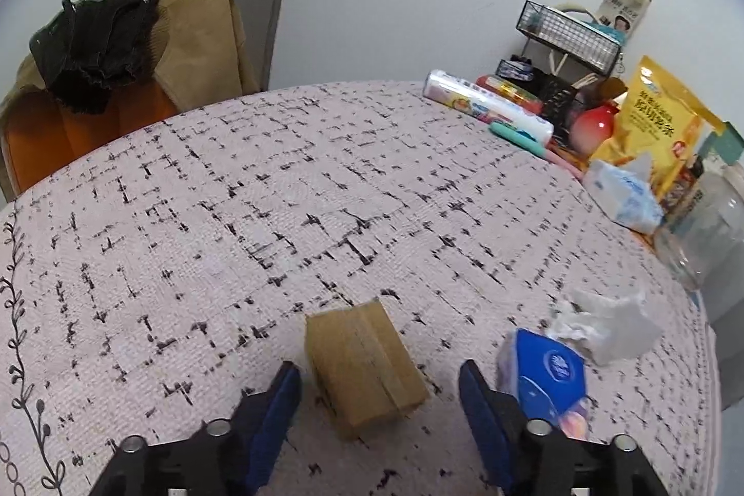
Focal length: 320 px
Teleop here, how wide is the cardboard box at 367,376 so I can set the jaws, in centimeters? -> ~3.5 cm.
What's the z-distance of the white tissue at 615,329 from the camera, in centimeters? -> ~14.7 cm.
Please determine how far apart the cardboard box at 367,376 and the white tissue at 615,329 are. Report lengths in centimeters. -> ~15.0 cm.
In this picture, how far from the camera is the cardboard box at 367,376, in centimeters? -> ~10.8 cm.
